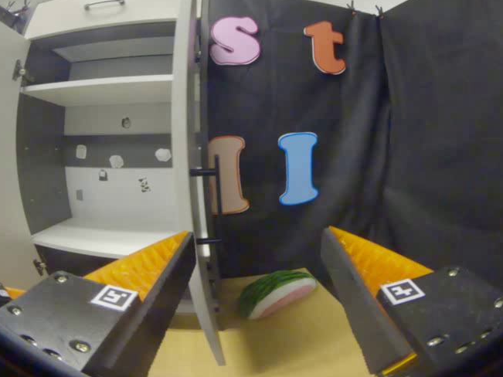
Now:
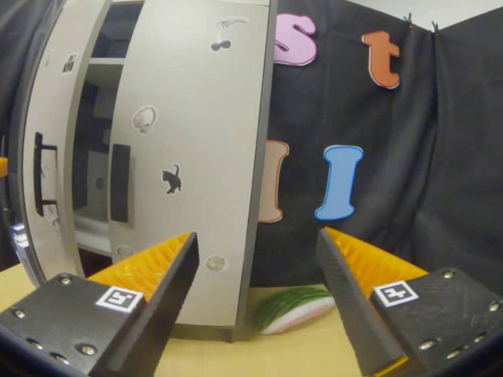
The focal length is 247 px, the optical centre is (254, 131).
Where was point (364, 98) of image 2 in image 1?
[311, 86]
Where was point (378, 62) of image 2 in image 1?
[322, 50]
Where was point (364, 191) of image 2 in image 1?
[325, 174]
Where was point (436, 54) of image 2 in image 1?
[382, 36]
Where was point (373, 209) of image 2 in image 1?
[337, 190]
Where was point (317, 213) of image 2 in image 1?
[282, 199]
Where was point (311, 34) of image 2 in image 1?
[254, 33]
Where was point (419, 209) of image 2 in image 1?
[385, 186]
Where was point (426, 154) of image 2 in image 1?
[382, 133]
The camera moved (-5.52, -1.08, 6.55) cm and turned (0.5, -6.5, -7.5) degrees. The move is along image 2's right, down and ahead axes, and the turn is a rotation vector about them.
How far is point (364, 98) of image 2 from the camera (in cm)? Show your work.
Same point in image 1: (311, 86)
Lens distortion: too large to triangulate
Depth by eye ≈ 86.5 cm
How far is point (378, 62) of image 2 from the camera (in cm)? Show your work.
Same point in image 1: (322, 50)
Lens distortion: too large to triangulate
Depth by eye ≈ 88.1 cm
